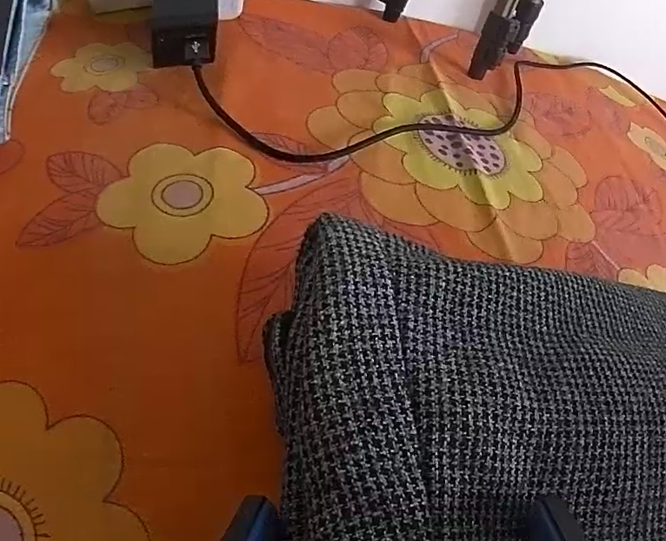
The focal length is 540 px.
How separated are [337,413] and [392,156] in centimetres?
18.7

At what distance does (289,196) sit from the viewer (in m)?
0.240

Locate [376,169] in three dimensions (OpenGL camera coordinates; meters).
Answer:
(0.021, 0.051, -0.265)

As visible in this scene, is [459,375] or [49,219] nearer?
[459,375]

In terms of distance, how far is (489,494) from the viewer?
10.8 cm

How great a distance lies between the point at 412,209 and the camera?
25.0cm

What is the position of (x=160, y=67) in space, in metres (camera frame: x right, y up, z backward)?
(-0.106, 0.126, -0.298)

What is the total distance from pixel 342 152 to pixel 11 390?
7.06 inches

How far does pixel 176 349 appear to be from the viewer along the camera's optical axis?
0.592 feet

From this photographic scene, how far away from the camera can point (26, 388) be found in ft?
0.530

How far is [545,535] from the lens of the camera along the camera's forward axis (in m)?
0.091

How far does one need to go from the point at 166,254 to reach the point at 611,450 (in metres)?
0.173

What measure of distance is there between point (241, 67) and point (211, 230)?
14.2cm

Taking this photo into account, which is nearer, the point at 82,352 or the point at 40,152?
the point at 82,352

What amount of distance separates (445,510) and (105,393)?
0.119 m

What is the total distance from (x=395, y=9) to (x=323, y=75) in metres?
0.129

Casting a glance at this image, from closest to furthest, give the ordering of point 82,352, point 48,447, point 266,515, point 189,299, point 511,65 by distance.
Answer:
point 266,515 < point 48,447 < point 82,352 < point 189,299 < point 511,65

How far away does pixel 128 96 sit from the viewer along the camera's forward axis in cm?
27.4

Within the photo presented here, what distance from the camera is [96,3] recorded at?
33.3 cm

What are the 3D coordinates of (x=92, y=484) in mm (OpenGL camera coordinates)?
(-77, -63, -145)

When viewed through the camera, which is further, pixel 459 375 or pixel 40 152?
pixel 40 152

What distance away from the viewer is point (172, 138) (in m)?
0.254

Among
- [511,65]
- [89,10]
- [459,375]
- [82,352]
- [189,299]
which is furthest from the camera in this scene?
[511,65]
